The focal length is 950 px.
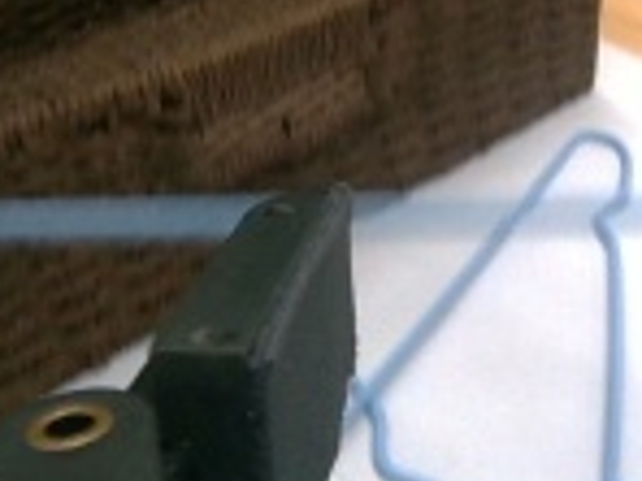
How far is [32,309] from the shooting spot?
361mm

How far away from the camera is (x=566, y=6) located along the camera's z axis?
0.444 metres

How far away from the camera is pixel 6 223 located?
0.334m

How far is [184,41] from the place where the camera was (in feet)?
1.901

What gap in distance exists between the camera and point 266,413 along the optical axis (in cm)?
7.3

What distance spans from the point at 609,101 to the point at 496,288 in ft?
0.500

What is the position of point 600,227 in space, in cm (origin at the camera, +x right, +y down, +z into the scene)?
(12.5, -0.6, 40.7)

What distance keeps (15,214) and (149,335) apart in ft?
0.281

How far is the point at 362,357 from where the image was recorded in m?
0.375

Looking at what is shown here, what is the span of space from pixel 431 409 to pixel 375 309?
58mm

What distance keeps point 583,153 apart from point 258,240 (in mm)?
387

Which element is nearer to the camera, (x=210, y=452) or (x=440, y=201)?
(x=210, y=452)

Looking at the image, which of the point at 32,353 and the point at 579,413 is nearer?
the point at 579,413

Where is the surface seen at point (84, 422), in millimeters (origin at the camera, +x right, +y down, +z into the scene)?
(-16, 13, 71)

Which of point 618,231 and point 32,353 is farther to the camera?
point 618,231

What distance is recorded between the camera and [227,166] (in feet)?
1.225

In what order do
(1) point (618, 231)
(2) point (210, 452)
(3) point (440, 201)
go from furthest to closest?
(3) point (440, 201) > (1) point (618, 231) > (2) point (210, 452)

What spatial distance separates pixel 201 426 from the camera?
0.244ft

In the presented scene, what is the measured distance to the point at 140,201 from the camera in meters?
0.360

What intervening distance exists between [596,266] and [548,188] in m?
0.058

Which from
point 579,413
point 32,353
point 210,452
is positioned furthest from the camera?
point 32,353

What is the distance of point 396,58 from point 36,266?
16.1cm

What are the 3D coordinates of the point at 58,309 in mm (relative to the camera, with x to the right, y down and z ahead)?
(-92, 25, 368)
